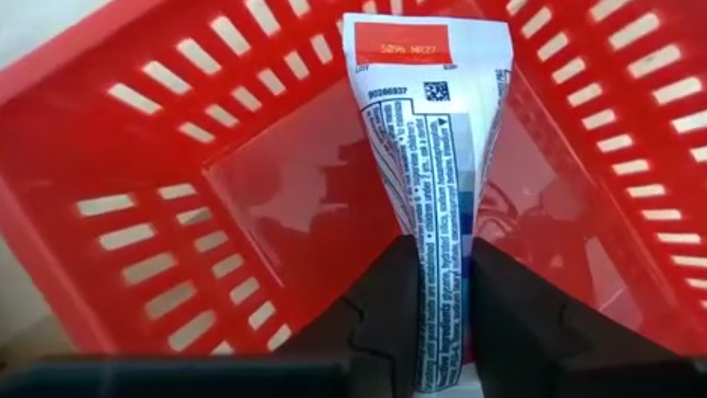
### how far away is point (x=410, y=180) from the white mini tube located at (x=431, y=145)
Somewhere around 0.008 m.

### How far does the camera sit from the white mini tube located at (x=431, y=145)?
I'd estimate 0.090 m.

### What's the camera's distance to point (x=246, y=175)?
Roughly 0.129 m.

